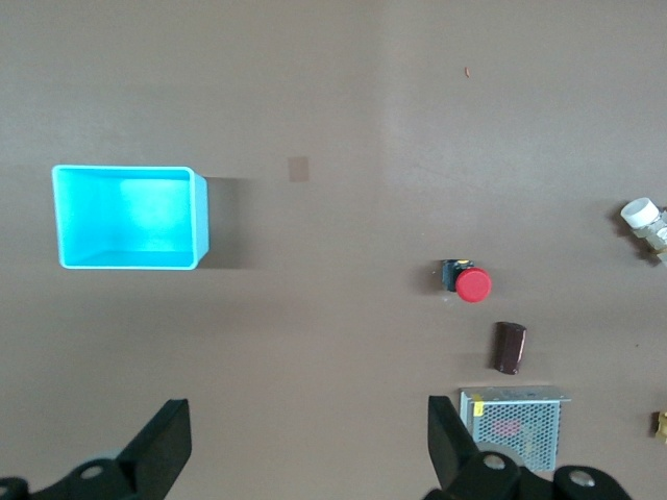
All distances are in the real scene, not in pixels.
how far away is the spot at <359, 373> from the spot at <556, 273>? ~28.3 cm
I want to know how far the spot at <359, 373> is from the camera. ~52.5 cm
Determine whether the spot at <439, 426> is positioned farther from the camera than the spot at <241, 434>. no
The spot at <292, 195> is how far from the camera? ~48.8 cm
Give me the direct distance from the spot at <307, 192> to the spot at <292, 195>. ~1.9 cm
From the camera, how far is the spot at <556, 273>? ~51.1 cm
